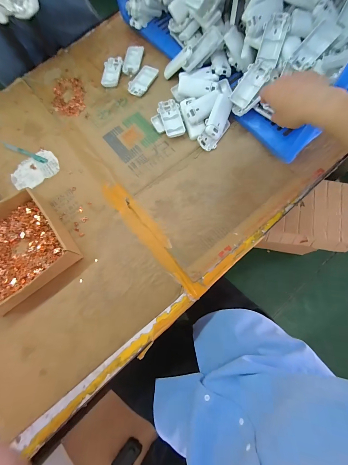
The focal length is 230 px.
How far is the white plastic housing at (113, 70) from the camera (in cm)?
62.0
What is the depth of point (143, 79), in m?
0.594
